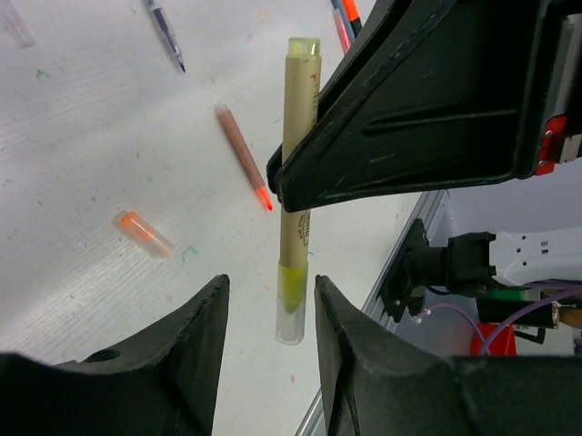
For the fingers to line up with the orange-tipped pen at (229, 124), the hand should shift 1.9 inches left.
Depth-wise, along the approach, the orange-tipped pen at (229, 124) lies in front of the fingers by 7.4 inches.
